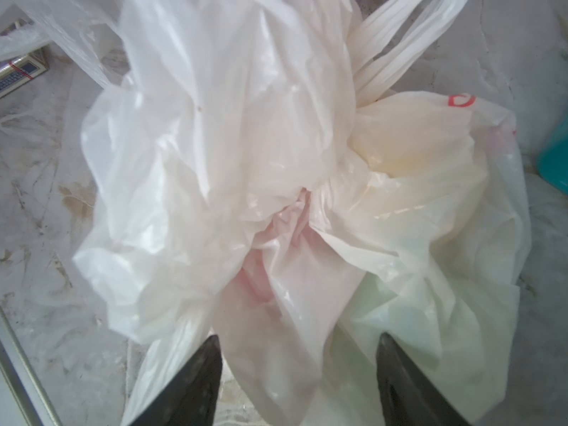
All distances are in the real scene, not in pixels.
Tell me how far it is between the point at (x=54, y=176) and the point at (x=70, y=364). 161 millimeters
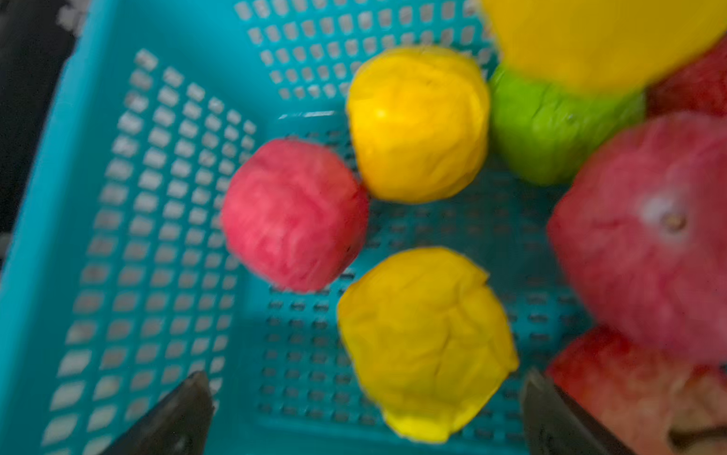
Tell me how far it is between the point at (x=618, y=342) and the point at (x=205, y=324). 189 millimeters
